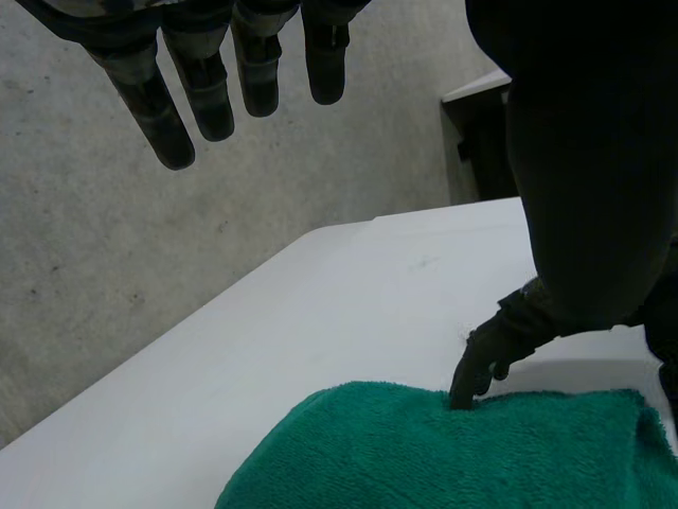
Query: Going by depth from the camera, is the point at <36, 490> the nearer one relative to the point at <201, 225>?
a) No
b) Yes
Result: b
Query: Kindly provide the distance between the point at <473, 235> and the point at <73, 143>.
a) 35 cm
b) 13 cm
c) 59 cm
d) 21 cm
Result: c
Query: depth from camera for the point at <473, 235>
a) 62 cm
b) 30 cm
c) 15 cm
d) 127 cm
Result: a
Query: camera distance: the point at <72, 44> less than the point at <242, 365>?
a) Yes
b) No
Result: b
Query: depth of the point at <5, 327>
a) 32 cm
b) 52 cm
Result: b
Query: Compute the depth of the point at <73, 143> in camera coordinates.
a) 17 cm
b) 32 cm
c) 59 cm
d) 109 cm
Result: c
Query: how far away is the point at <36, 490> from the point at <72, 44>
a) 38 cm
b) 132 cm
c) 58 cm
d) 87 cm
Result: c
